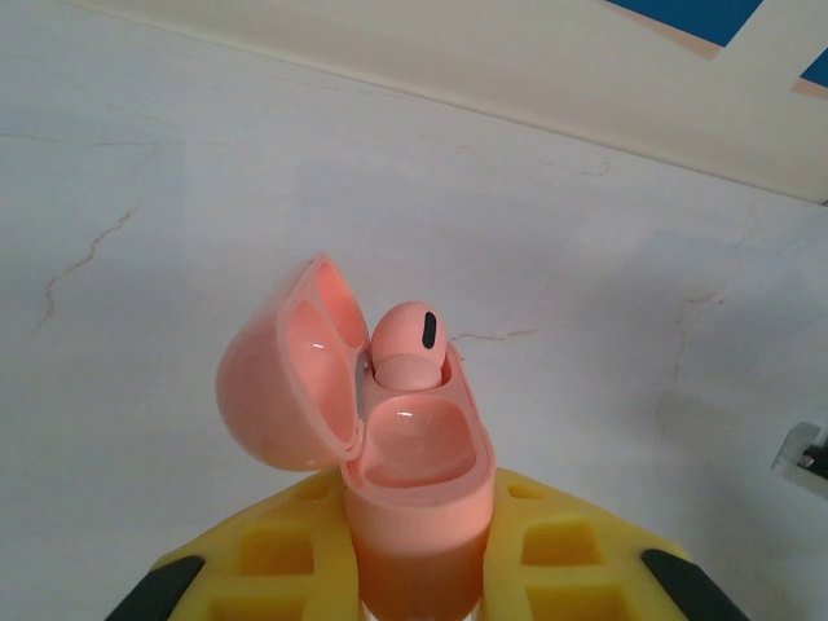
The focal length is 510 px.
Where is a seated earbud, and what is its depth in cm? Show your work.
Location: (409, 337)
Opposite edges: (370, 346), (445, 346)
Size in the image = 445 − 370 = 75 px
True size ≈ 1.3 cm
Depth = focal length × true size / size in the image = 510 × 1.3 / 75 = 8.8 cm
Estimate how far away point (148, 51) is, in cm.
39.9
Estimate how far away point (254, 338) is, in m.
0.069
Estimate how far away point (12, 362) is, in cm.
22.7
